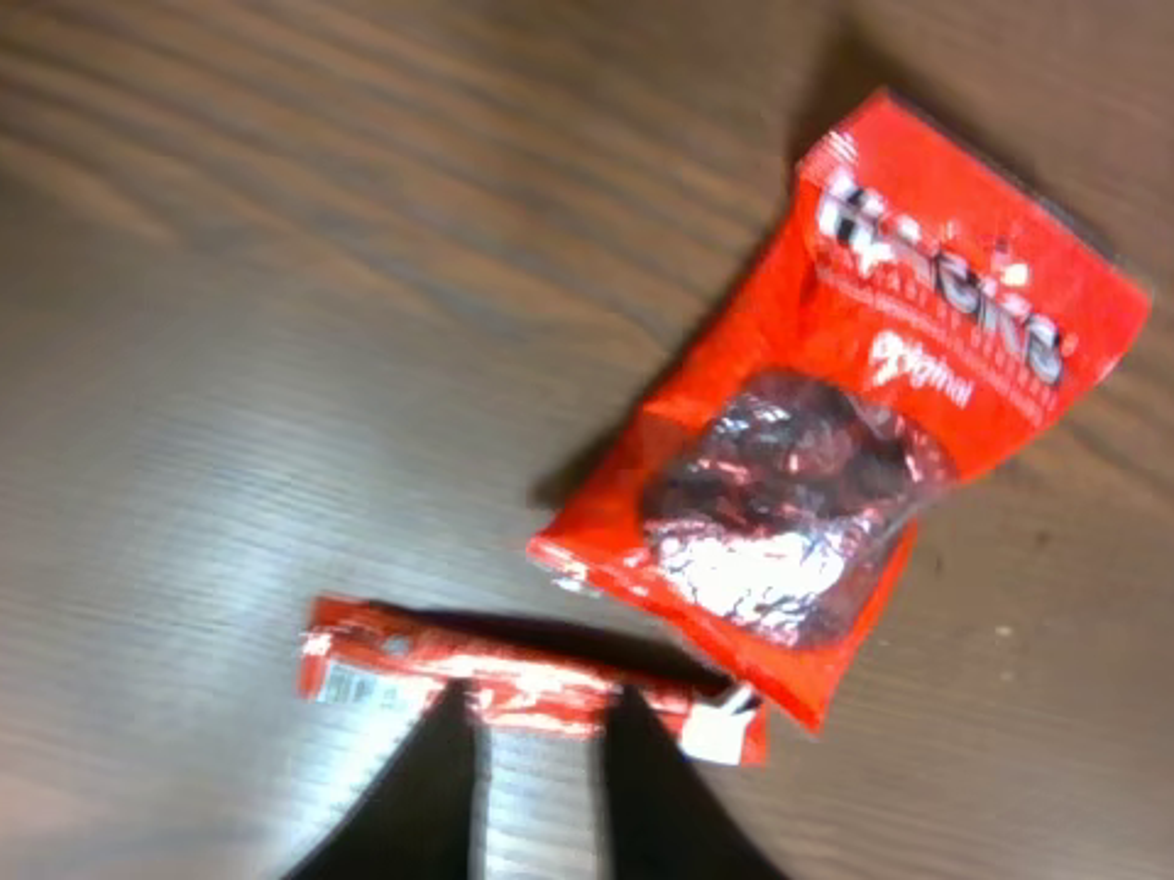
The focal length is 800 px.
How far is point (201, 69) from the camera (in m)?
0.208
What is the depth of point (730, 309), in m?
0.230
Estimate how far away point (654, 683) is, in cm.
25.4
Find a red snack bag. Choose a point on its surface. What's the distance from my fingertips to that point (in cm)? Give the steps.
Where the fingertips would meet: at (524, 721), depth ≈ 9.5 cm
Red snack bag: at (930, 319), depth ≈ 21.0 cm
Forward = object depth - fingertip depth = 21.0 - 9.5 = 11.5 cm
Right of the fingertips ≈ 10.7 cm
Down from the fingertips ≈ -6.6 cm
Distance = √(forward² + right² + down²) = √(11.5² + 10.7² + (-6.6)²) = 17.0 cm
